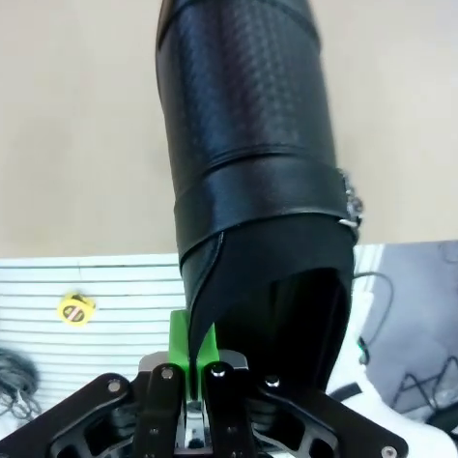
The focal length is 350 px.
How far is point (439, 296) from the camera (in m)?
1.66
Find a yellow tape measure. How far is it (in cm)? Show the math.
Pixel: (75, 310)
Endpoints: (60, 301), (91, 317)
Size in pixels = √((91 - 60)² + (317 - 301)²) = 35 px
True size ≈ 5.8 cm
Distance = focal length × true size / size in pixels = 350 × 5.8 / 35 = 58.0 cm
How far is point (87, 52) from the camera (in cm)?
28.6
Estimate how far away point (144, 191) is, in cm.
35.6
